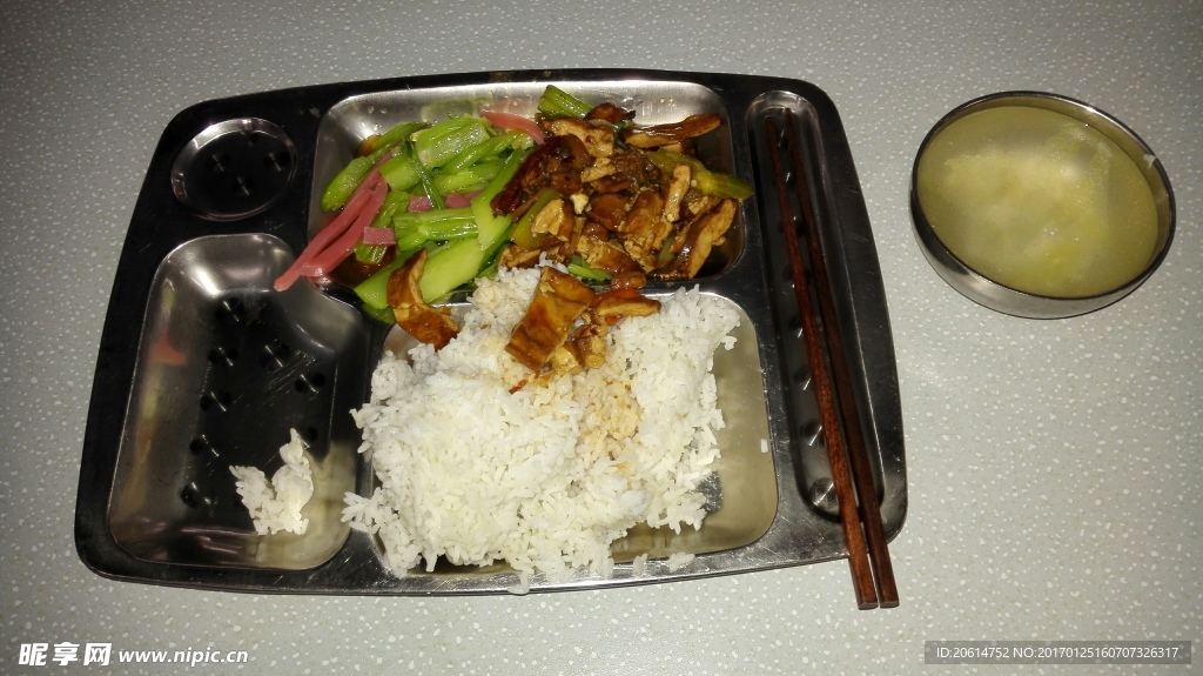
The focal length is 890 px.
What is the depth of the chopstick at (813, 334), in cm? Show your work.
Opposite edges: (766, 117), (870, 607)
Physical size ≈ 23.0 cm
Apparent size = √((870 - 766)² + (607 - 117)²) = 501 px
Distance = focal length · physical size / apparent size = 890 · 23.0 / 501 = 40.9 cm
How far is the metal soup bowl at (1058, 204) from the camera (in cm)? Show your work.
Opposite edges: (909, 204), (1176, 204)
Physical size ≈ 12.7 cm
Apparent size = 1176 - 909 = 267 px
Distance = focal length · physical size / apparent size = 890 · 12.7 / 267 = 42.3 cm
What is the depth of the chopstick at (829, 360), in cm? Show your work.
Opposite edges: (782, 112), (882, 607)
Physical size ≈ 23.2 cm
Apparent size = √((882 - 782)² + (607 - 112)²) = 505 px
Distance = focal length · physical size / apparent size = 890 · 23.2 / 505 = 40.9 cm
